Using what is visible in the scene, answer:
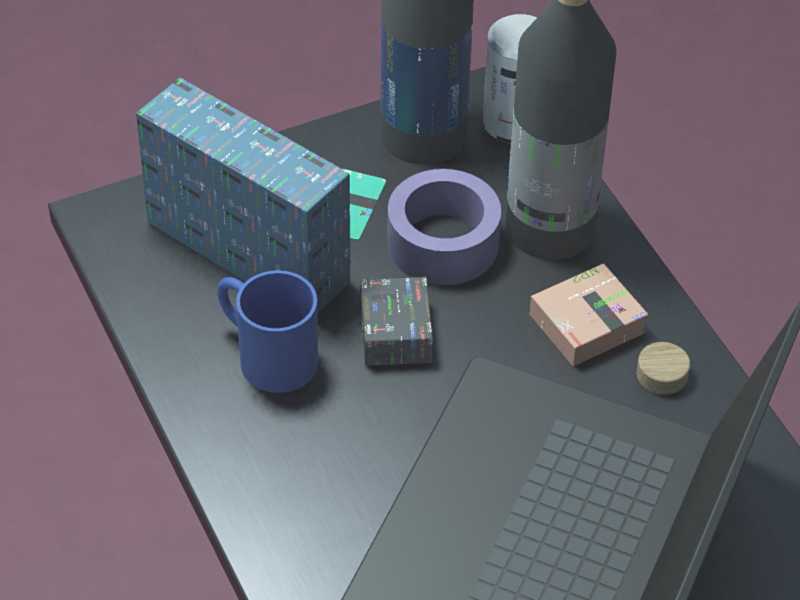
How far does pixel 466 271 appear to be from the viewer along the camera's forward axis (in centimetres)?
204.6

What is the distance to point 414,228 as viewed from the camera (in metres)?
2.036

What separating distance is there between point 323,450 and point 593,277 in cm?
31.2

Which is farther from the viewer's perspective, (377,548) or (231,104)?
(231,104)

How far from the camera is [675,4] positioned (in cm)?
349.0

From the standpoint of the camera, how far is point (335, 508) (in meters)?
1.880

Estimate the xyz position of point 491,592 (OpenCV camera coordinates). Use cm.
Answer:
(7.7, 24.5, 180.9)

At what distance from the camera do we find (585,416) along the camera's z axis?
6.351ft

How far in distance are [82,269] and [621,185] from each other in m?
1.326

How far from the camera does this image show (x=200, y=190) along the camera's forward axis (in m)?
2.003

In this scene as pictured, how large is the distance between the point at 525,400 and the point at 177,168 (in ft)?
1.274

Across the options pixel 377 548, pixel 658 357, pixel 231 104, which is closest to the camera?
pixel 377 548

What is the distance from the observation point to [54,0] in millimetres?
3476

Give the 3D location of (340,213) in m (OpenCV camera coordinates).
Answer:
(-0.054, -0.079, 1.966)

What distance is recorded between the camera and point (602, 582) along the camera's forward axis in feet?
5.963

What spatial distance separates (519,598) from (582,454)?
163 millimetres

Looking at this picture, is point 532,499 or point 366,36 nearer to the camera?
point 532,499
